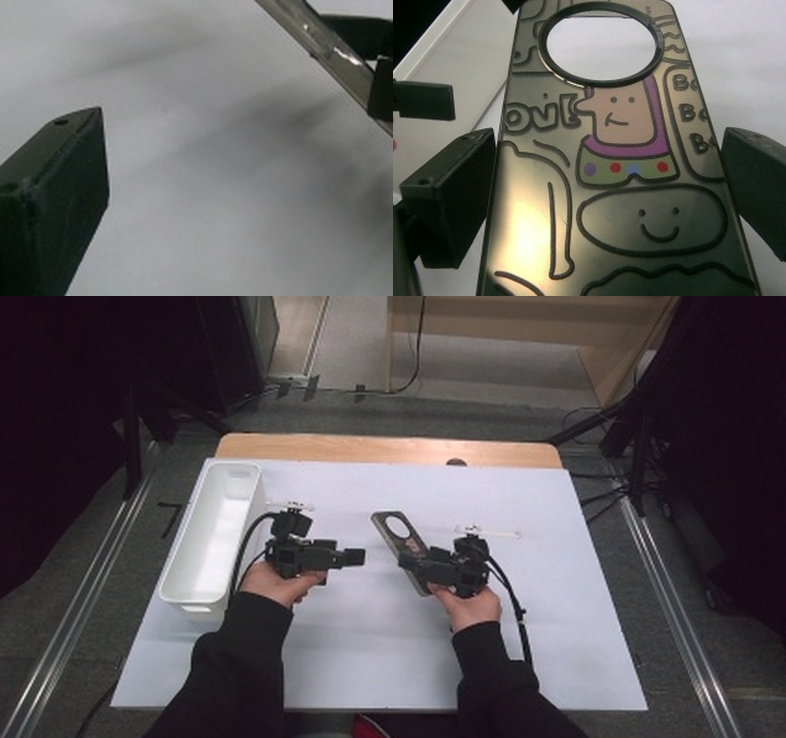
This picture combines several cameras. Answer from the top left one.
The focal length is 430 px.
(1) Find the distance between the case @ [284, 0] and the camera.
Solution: Roughly 14.6cm
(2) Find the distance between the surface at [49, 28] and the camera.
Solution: Roughly 21.0cm
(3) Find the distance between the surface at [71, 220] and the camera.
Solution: Roughly 8.2cm
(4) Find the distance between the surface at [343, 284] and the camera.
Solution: Roughly 24.0cm
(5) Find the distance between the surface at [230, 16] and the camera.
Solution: Roughly 27.7cm
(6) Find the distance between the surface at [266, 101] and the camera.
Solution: Roughly 26.4cm
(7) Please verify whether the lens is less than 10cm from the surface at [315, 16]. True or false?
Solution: False
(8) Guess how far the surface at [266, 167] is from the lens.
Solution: Roughly 24.4cm
